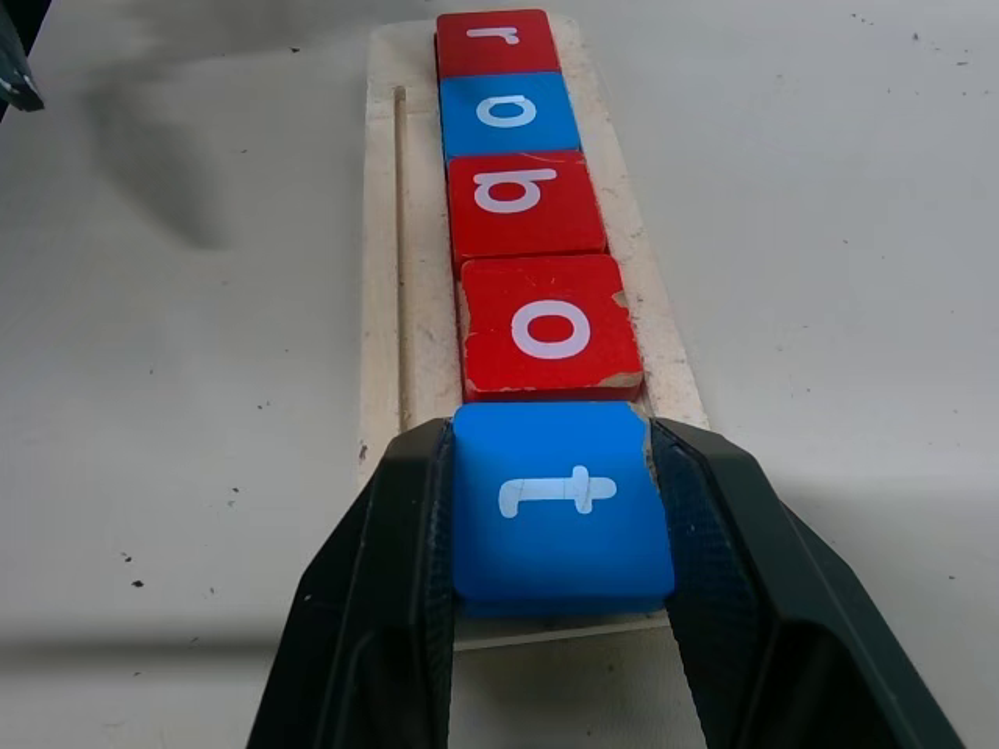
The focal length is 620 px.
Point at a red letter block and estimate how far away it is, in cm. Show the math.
Position in the image: (547, 323)
Edges: (462, 330), (629, 326)
Apparent span = sqrt((629 - 462)**2 + (330 - 326)**2) = 167 px
Actual span ~ 3.0 cm
Distance = focal length * actual span / apparent span = 620 * 3.0 / 167 = 11.1 cm
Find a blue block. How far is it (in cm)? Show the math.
Position in the image: (573, 542)
Edges: (563, 403), (563, 614)
Apparent span = 614 - 403 = 211 px
Actual span ~ 3.0 cm
Distance = focal length * actual span / apparent span = 620 * 3.0 / 211 = 8.8 cm
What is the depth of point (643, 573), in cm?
8.0
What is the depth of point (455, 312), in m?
0.120
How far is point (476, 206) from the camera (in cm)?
12.9
